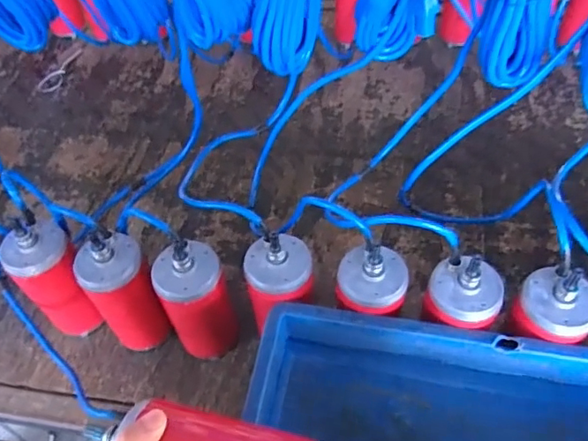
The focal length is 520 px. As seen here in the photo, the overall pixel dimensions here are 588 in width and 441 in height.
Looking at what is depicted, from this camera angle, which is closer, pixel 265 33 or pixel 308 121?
pixel 265 33

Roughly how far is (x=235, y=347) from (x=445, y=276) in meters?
0.30

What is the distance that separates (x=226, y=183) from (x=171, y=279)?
338 mm

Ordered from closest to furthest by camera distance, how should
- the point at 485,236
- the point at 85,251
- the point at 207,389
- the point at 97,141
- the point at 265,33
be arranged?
the point at 265,33 < the point at 85,251 < the point at 207,389 < the point at 485,236 < the point at 97,141

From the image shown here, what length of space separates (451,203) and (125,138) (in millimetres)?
580

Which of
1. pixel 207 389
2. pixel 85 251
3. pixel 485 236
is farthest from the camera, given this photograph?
pixel 485 236

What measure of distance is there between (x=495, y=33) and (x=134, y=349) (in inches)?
22.34

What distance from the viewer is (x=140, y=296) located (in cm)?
70.9

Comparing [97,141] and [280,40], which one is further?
[97,141]

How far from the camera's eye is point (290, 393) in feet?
2.00

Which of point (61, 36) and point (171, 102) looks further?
point (61, 36)

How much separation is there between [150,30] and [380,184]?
0.43m

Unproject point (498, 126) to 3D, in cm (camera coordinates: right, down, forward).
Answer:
(36.3, -16.7, 92.7)

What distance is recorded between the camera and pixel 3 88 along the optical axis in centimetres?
104.1

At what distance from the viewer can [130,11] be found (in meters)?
0.55

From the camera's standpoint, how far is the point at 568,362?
51.9 centimetres

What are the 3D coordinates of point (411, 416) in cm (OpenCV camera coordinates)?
(13.9, 23.1, 61.4)

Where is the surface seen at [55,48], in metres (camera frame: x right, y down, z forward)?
(-0.502, -0.363, 1.097)

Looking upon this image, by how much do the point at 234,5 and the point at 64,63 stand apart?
700mm

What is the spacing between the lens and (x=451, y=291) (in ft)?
1.77

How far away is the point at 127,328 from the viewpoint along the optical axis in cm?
69.5

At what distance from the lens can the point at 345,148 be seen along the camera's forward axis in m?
0.91

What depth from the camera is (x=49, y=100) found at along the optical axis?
3.329ft
